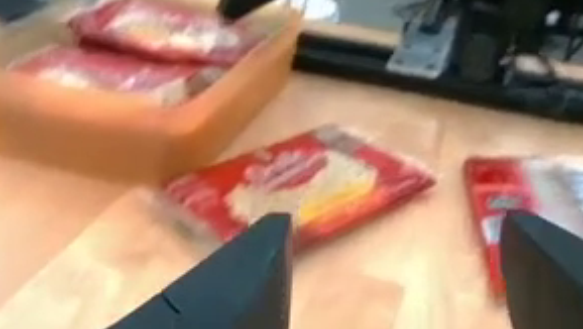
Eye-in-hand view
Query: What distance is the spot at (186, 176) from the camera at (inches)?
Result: about 17.0 in
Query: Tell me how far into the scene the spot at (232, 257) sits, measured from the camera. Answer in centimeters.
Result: about 8.9 cm
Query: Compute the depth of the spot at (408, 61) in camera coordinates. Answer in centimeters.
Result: about 62.6 cm
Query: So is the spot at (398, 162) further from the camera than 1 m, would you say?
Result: no
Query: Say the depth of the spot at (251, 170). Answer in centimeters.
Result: about 44.4 cm
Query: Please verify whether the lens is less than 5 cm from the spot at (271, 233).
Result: no
